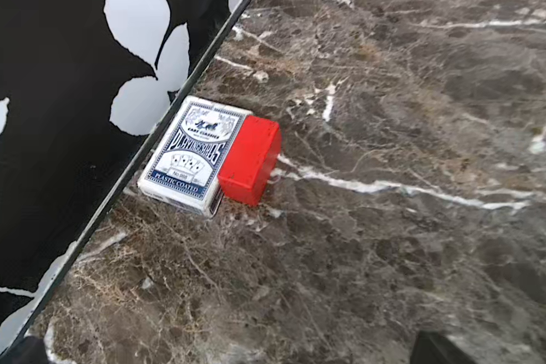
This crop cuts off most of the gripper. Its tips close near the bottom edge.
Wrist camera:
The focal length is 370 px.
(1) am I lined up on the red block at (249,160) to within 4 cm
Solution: no
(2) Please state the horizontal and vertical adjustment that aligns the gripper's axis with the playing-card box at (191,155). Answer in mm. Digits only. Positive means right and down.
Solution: -27, 61
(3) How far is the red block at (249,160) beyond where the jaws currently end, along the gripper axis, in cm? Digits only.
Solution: 17.9
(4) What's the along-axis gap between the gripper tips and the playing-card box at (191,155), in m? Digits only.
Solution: 0.203
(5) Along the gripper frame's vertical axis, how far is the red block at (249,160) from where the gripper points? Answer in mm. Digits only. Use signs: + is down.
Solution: 52
